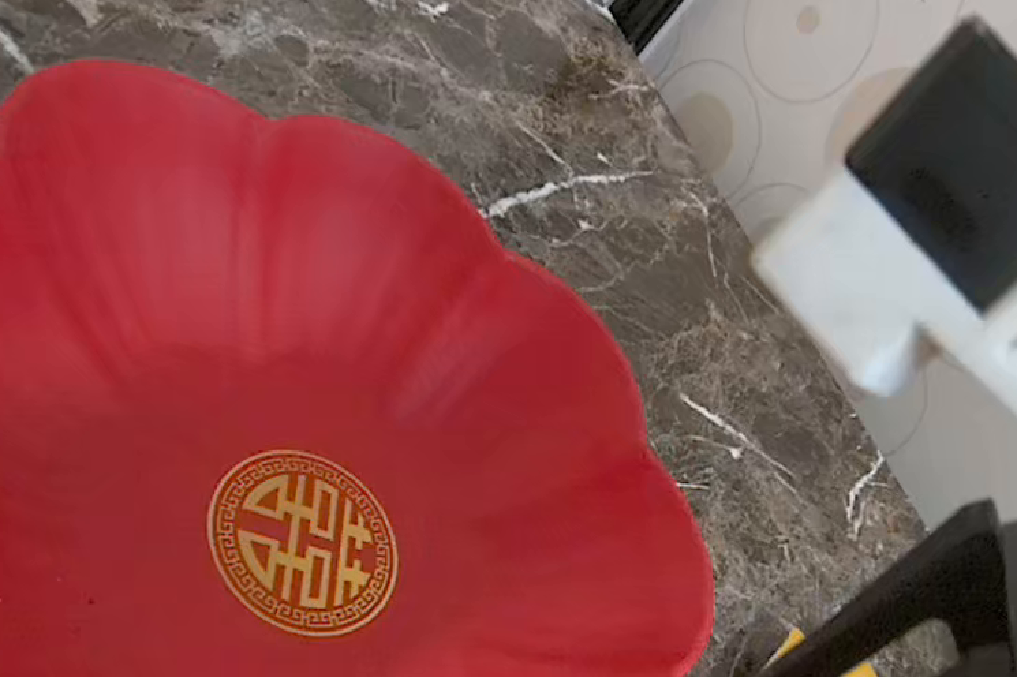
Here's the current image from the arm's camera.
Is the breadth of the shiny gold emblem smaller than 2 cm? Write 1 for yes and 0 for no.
0
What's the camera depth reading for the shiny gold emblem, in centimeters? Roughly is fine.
Approximately 29 cm
